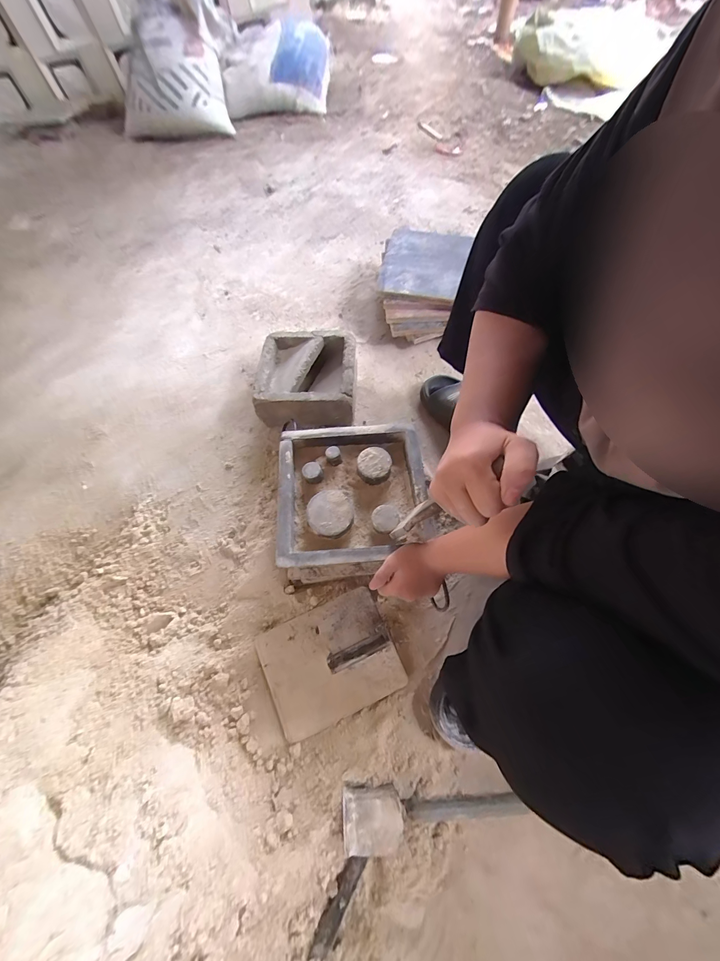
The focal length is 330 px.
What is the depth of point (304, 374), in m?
0.668
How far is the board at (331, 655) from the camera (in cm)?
50.8
